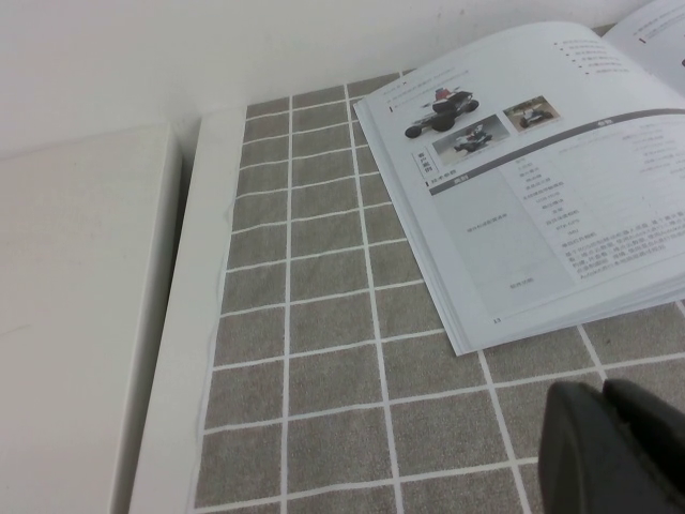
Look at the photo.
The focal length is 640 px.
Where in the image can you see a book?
(535, 203)
